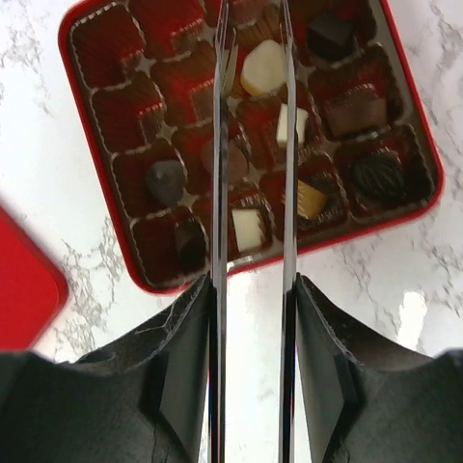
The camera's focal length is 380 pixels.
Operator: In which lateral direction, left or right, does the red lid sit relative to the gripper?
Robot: left
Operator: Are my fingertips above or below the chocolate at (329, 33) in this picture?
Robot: below
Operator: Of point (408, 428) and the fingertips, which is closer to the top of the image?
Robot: the fingertips
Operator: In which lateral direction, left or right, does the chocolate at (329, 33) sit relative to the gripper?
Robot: right
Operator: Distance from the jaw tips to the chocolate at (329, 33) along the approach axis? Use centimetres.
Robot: 14.4
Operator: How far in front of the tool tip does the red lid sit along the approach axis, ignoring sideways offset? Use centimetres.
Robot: 9.1
